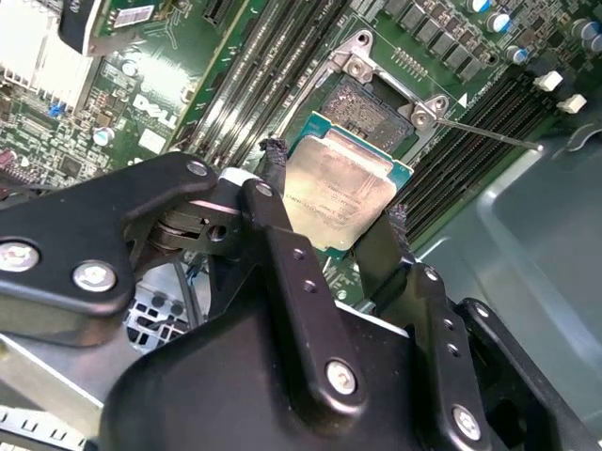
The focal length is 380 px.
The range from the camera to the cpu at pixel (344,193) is 5.6 inches.
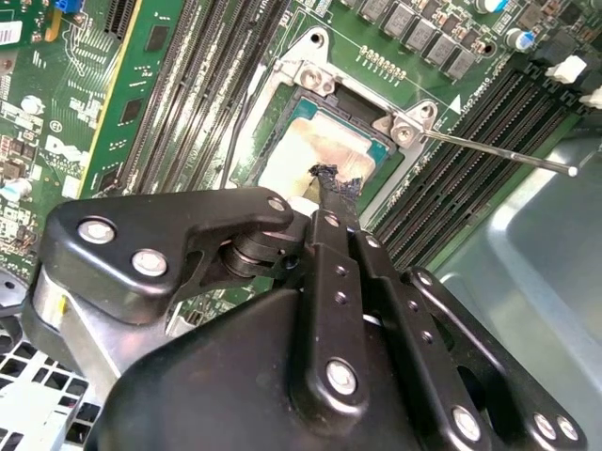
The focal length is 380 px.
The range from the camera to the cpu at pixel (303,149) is 6.4 inches.
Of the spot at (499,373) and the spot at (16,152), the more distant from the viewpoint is the spot at (16,152).
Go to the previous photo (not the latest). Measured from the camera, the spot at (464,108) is 8.2 inches away.
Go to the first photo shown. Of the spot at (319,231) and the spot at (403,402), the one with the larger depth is the spot at (319,231).
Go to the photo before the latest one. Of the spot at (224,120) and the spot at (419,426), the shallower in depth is the spot at (419,426).
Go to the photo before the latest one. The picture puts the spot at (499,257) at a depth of 8.0 inches.
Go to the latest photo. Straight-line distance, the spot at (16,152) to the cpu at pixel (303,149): 5.2 inches.
